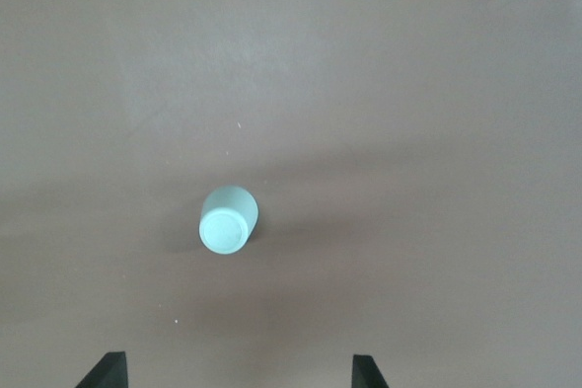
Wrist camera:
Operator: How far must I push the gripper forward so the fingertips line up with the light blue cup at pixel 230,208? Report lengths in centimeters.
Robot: 28.1 centimeters.
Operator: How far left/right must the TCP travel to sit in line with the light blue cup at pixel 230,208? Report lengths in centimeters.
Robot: 3.1 centimeters left.
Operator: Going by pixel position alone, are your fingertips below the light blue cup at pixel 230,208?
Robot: Yes.
